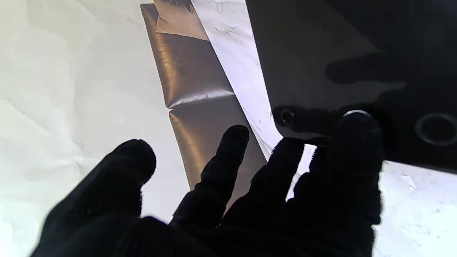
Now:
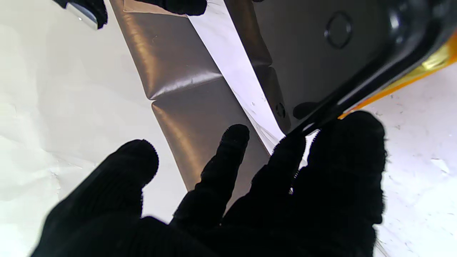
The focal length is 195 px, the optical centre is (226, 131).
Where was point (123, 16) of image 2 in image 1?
[154, 35]
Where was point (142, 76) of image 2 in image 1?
[164, 87]
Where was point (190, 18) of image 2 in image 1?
[211, 42]
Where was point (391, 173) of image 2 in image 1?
hidden
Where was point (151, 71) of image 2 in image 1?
[172, 84]
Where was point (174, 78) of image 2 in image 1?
[192, 92]
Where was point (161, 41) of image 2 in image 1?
[184, 59]
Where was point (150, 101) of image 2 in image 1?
[168, 109]
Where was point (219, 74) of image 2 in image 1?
[232, 92]
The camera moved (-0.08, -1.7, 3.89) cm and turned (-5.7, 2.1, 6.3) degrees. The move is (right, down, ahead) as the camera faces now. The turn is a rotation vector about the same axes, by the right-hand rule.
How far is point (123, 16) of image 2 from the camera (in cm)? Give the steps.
In image 1: (154, 35)
Lens distortion: small
Corrected for the turn = (154, 35) rotated by (5.7, -2.1, -6.3) degrees = (130, 18)
Shift in x = 130 - 123 = 7 px, too small to triangulate
Depth by eye ≈ 48.5 cm
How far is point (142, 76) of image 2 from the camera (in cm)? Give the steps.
In image 1: (164, 87)
Lens distortion: small
Corrected for the turn = (164, 87) rotated by (5.7, -2.1, -6.3) degrees = (149, 73)
Shift in x = 149 - 142 = 7 px, too small to triangulate
Depth by eye ≈ 43.4 cm
